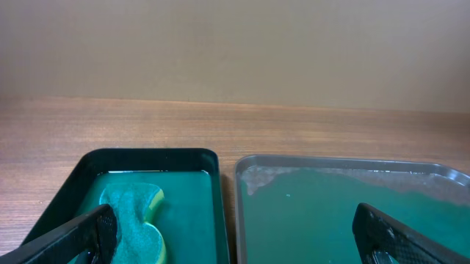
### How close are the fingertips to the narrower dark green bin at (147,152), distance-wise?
~28.5 centimeters.

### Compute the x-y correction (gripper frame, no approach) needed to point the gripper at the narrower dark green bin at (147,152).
Left 13.0 centimeters and down 10.8 centimeters.

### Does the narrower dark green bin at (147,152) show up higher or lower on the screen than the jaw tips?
Higher.

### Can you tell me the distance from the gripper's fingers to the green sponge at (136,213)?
~20.5 centimeters.

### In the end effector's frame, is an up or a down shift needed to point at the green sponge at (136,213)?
Down.

